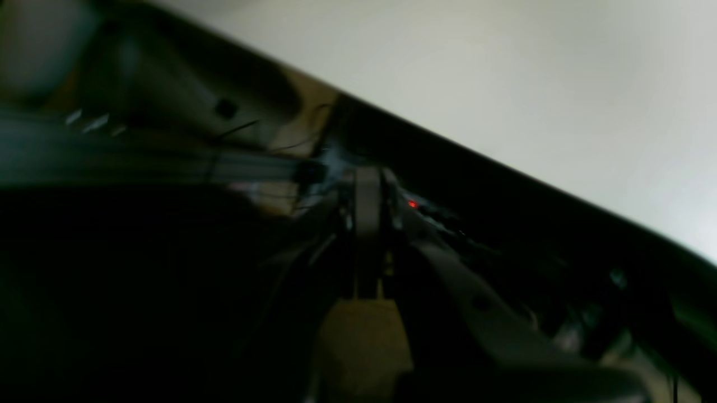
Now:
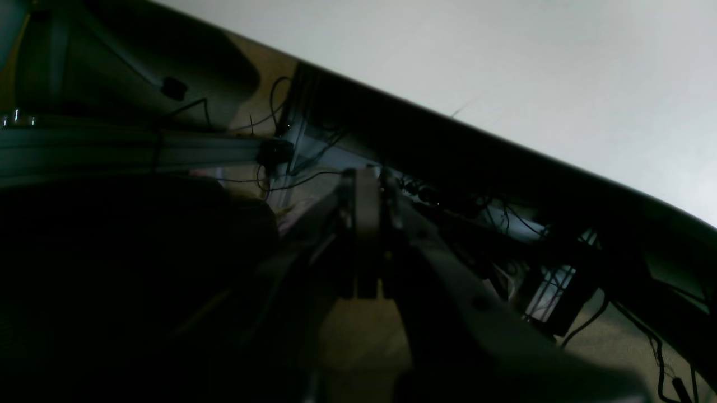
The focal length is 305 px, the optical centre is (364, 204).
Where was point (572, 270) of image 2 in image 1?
[599, 308]
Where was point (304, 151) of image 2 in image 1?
[336, 174]
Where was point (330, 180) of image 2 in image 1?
hidden
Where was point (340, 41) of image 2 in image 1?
[389, 90]
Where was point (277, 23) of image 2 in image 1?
[341, 73]
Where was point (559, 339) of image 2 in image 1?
hidden
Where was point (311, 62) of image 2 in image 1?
[365, 104]
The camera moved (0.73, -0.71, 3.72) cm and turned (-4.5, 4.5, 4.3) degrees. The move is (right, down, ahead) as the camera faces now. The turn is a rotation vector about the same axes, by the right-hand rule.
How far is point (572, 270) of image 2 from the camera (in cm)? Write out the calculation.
In image 1: (599, 308)
Lens distortion: small
Corrected for the turn = (599, 308) rotated by (4.5, -4.5, -4.3) degrees = (564, 262)
Disparity in x = 564 − 572 = -8 px, too small to triangulate
Estimated depth ≈ 79.4 cm
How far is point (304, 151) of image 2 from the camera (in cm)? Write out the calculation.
In image 1: (336, 174)
Lens distortion: small
Corrected for the turn = (336, 174) rotated by (4.5, -4.5, -4.3) degrees = (308, 152)
Disparity in x = 308 − 304 = 4 px, too small to triangulate
Estimated depth ≈ 93.3 cm
